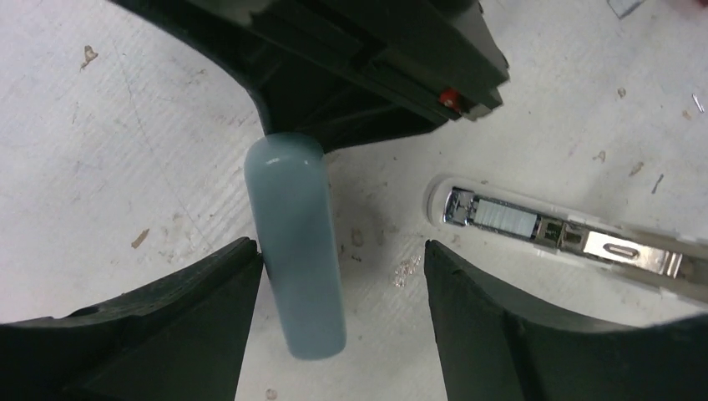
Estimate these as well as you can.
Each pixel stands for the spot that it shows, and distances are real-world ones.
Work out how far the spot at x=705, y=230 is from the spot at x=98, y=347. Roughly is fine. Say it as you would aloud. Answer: Thirty centimetres
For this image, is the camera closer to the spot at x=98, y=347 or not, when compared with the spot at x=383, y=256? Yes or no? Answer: Yes
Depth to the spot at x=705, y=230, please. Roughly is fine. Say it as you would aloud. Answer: Twenty-two centimetres
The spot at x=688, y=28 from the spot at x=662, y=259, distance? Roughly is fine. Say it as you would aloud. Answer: Fourteen centimetres
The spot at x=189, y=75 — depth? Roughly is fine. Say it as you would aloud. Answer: Eighteen centimetres
